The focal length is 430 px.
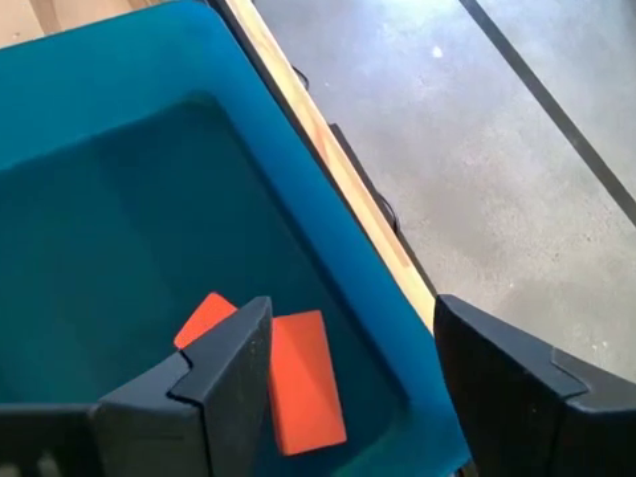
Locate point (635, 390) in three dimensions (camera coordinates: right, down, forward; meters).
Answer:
(0.046, 0.022, 0.061)

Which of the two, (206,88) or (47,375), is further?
(206,88)

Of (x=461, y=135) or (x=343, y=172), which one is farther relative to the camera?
(x=461, y=135)

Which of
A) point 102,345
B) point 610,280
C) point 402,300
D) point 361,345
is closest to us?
point 402,300

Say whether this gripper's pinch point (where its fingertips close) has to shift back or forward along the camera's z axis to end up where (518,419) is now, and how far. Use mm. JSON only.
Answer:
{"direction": "back", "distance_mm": 41}

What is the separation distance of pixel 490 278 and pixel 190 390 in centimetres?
130.7

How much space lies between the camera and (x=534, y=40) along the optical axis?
5.495 feet

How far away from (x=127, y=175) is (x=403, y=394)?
20.1 cm

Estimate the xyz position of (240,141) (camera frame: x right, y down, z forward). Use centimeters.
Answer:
(-4.9, -6.2, 27.3)

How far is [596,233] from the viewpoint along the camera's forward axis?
55.20 inches

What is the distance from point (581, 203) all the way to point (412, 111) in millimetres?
642

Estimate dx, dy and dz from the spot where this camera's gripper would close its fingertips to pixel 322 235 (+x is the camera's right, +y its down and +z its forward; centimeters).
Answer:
(-0.7, -2.1, 12.8)

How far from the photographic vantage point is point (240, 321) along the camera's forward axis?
0.295 ft

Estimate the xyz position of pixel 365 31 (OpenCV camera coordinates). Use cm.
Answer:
(16.5, -72.7, 150.6)

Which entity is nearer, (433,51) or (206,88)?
(206,88)

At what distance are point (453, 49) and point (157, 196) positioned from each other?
158.4 cm

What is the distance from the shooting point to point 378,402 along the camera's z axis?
0.233 meters

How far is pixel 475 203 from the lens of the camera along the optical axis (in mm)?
1341

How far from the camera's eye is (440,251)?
4.113 ft

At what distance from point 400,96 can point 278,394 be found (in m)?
1.385

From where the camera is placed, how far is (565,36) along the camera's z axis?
67.80 inches

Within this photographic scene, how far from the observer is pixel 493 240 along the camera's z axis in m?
1.307

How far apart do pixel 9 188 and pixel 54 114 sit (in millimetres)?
48

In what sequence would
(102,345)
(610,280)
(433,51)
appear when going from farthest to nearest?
(433,51)
(610,280)
(102,345)

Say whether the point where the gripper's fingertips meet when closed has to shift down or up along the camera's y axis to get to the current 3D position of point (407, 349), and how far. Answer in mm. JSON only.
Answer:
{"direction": "down", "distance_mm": 34}

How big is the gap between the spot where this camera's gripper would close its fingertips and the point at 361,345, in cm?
13.9

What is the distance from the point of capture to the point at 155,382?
0.064 m
